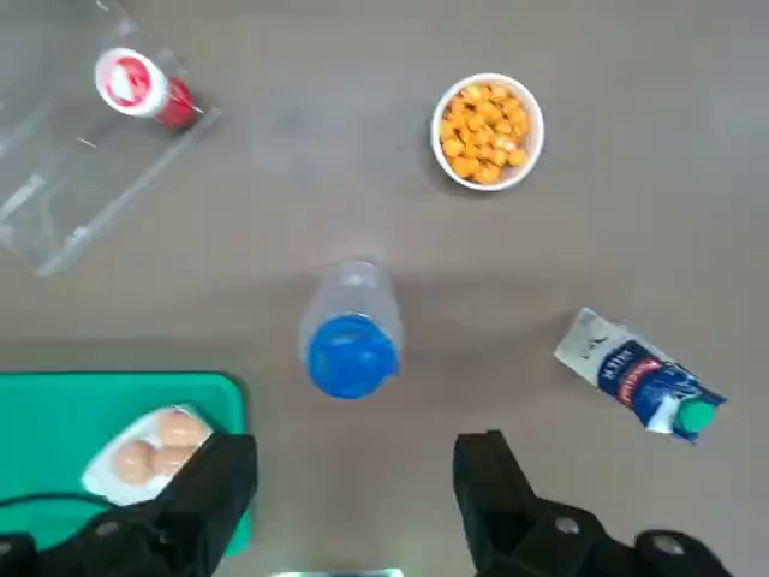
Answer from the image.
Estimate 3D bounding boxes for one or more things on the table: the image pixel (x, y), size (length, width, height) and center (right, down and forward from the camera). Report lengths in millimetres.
clear bottle with blue cap: [351, 339], [75, 72, 251], [-26, 18, 454] mm
toothpaste tube: [666, 396], [69, 66, 199], [261, 84, 503] mm

